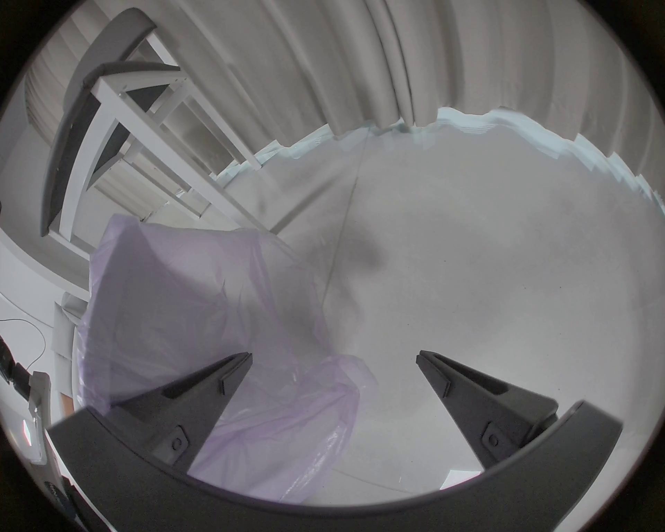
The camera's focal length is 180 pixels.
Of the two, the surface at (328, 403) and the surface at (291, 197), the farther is the surface at (291, 197).
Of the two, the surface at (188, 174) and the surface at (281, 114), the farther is the surface at (281, 114).
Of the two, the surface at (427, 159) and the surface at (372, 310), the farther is the surface at (427, 159).
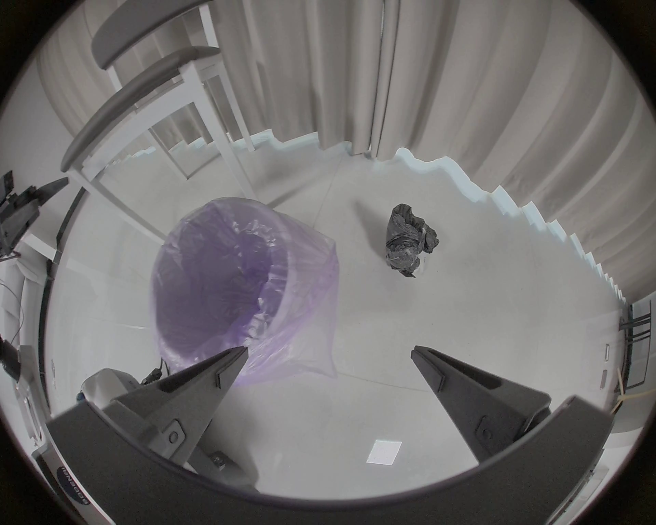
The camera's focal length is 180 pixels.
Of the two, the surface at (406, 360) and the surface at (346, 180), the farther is the surface at (346, 180).
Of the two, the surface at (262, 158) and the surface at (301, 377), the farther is the surface at (262, 158).
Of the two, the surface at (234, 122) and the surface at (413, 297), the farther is the surface at (234, 122).
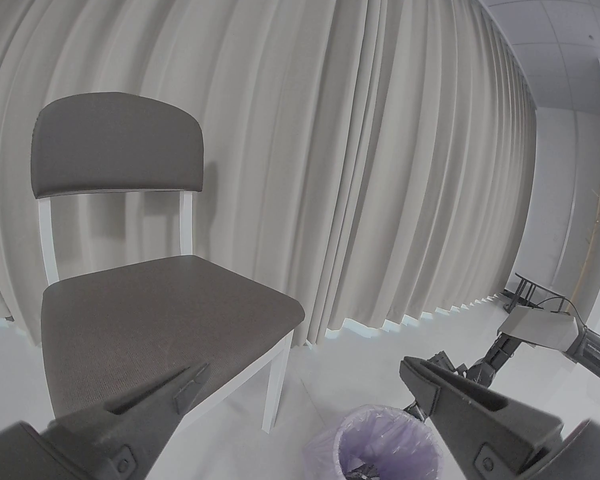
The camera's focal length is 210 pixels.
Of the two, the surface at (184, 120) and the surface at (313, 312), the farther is the surface at (313, 312).
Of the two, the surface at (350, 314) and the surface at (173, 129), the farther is the surface at (350, 314).
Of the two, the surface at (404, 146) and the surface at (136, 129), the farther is the surface at (404, 146).
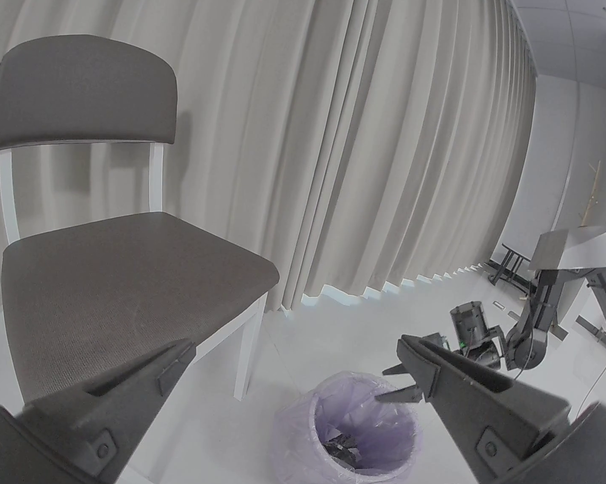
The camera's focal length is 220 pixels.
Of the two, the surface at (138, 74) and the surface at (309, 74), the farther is the surface at (309, 74).
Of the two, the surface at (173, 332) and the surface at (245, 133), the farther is the surface at (245, 133).
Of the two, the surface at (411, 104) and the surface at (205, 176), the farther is the surface at (411, 104).
